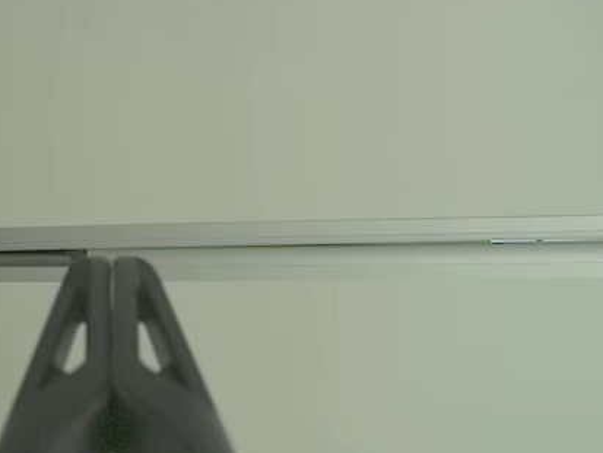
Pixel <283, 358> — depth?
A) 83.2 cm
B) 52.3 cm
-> A
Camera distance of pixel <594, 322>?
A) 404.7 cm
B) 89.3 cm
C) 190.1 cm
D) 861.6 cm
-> B
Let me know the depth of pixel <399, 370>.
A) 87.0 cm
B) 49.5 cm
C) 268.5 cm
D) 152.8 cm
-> A
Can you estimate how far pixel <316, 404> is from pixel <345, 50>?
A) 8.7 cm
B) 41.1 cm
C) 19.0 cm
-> B
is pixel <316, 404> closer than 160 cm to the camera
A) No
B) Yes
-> B
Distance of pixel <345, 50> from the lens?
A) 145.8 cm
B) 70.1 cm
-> B
